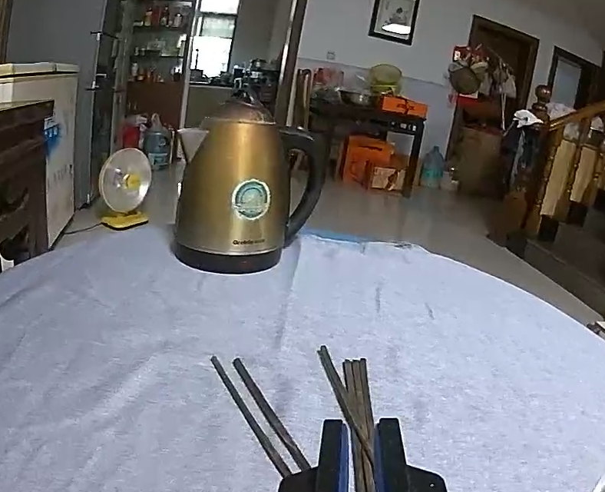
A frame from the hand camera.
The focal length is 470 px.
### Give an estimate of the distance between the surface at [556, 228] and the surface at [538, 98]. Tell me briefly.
approx 3.1 feet

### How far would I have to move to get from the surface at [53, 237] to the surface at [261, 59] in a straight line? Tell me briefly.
It's about 10.2 feet.

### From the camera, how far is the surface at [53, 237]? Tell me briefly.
6.8 feet or so.

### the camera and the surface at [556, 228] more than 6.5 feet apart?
Yes

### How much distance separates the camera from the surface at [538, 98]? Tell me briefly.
Estimated at 9.4 feet.

